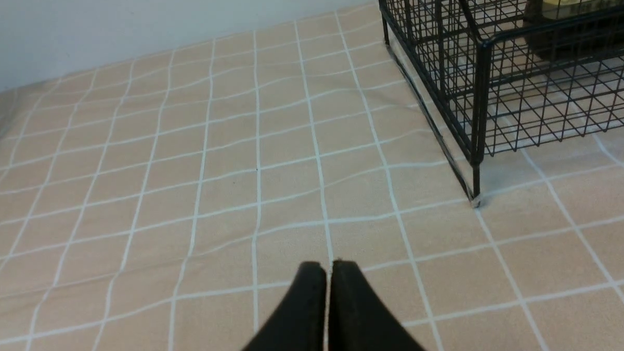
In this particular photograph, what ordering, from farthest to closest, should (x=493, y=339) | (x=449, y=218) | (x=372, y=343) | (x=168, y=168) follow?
1. (x=168, y=168)
2. (x=449, y=218)
3. (x=493, y=339)
4. (x=372, y=343)

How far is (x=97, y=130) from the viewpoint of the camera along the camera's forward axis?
46.4 centimetres

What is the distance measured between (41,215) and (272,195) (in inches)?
7.59

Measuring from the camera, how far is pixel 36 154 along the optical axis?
0.453m

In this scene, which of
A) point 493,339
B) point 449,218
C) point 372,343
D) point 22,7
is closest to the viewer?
point 372,343

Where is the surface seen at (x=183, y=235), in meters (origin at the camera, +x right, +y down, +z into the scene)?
(-0.092, 0.043, 0.338)

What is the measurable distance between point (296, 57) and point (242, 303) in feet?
0.952

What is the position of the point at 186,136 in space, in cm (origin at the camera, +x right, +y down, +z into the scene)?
(-11.4, -3.5, 42.8)

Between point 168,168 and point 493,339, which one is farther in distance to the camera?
point 168,168

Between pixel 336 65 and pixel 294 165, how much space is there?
14.4 centimetres

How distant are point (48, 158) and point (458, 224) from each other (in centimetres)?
37.2

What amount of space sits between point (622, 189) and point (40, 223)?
419 mm

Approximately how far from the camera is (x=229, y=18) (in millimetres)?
548

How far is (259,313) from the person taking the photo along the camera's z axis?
0.912 feet

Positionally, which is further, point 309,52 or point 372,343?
point 309,52

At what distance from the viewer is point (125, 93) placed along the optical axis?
0.507 m

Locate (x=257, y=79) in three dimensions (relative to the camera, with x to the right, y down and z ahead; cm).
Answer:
(-5.6, -9.7, 47.7)

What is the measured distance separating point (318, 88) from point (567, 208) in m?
0.238

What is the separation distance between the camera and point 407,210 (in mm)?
315

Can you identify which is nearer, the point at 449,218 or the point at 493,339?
the point at 493,339

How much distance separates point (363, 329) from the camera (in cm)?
8.3

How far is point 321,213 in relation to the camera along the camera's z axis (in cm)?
32.7

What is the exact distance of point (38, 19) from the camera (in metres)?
0.520
